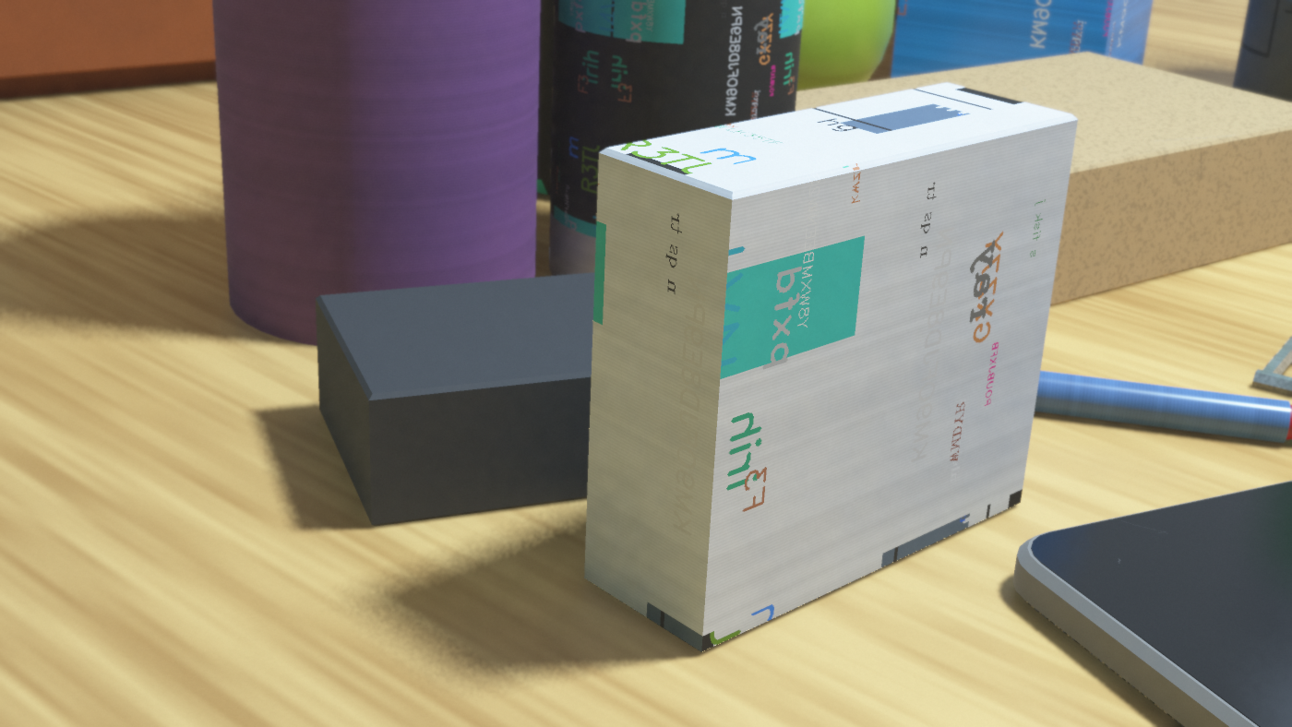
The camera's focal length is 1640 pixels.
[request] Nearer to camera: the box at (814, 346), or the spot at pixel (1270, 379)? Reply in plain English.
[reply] The box at (814, 346) is closest.
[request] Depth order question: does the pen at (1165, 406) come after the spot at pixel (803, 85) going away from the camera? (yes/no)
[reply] No.
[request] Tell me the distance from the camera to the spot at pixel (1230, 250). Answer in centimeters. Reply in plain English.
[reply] 43.3 centimeters, roughly.
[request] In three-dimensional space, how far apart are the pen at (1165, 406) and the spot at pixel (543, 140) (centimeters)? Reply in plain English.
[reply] Estimated: 19.2 centimeters.
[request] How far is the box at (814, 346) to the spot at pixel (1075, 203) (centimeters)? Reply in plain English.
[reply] Roughly 16.8 centimeters.
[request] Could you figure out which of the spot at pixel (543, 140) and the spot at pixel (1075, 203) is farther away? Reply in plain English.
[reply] The spot at pixel (543, 140) is more distant.
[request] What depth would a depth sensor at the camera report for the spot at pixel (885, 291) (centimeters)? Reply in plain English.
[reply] Close to 24.9 centimeters.
